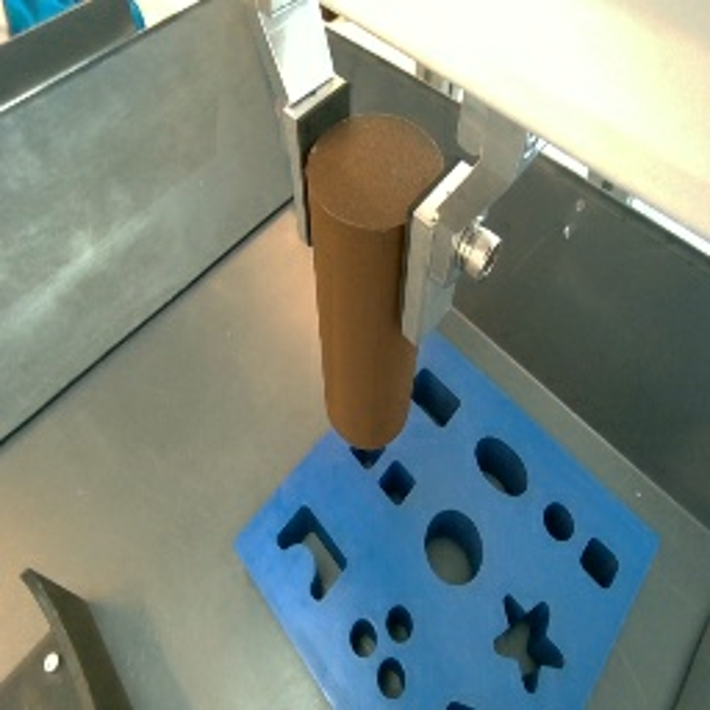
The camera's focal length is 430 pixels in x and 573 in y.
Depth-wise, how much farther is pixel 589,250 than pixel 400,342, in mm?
197 mm.

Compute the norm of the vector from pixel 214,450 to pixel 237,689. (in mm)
161 mm.

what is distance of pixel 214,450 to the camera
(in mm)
427 mm.

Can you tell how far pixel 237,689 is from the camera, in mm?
337 mm.

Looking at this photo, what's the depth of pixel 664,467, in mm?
377 mm.

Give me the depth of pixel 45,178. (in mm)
449 mm.

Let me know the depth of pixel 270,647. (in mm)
349 mm.

